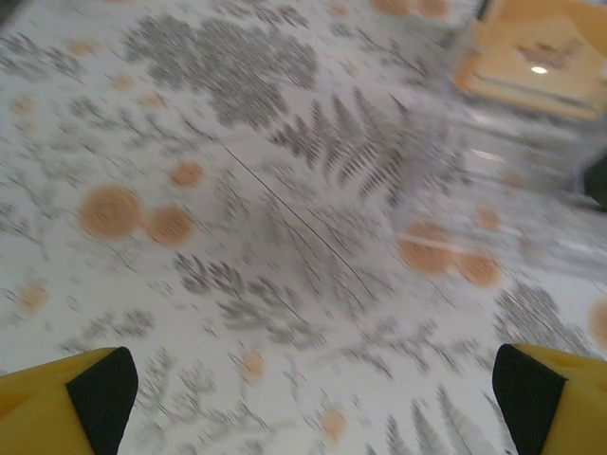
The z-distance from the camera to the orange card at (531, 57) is 20.6 centimetres.
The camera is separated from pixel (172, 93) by 28.0 centimetres.
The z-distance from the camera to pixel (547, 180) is 29.2 centimetres.
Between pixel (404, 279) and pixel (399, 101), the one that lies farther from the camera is pixel (399, 101).
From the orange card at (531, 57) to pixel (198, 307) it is 24.4 centimetres.
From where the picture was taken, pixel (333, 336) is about 23.3 centimetres away.
